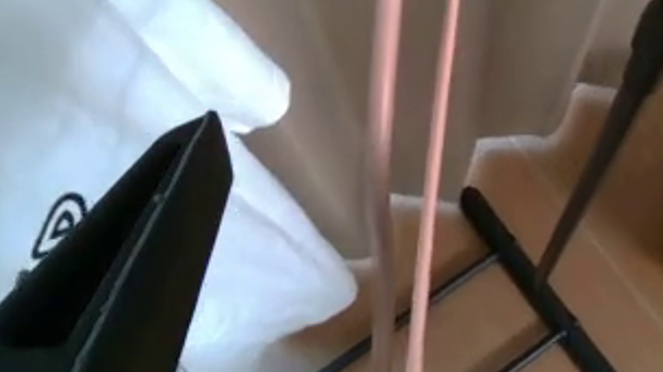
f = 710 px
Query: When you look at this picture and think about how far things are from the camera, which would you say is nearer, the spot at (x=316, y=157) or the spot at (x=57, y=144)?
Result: the spot at (x=57, y=144)
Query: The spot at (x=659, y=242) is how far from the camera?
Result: 1.122 meters
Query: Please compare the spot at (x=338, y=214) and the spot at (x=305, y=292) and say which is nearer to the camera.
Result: the spot at (x=305, y=292)
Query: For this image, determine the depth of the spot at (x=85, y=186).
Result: 0.350 meters
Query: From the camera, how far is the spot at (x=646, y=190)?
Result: 1.161 meters
